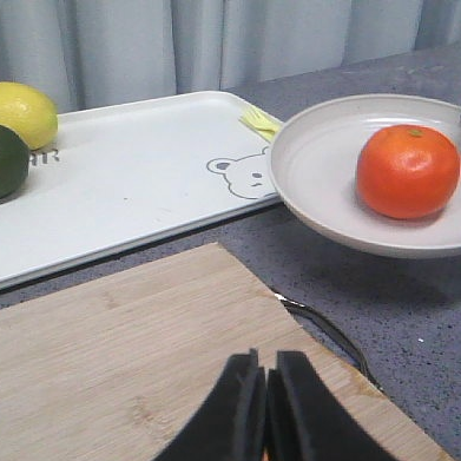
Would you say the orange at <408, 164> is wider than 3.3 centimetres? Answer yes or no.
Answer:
yes
